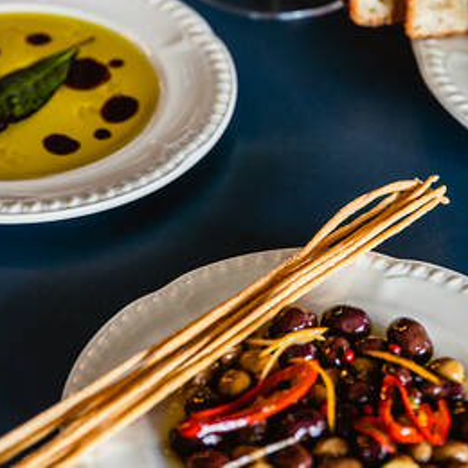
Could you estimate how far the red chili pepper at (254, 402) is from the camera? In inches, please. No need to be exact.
24 in
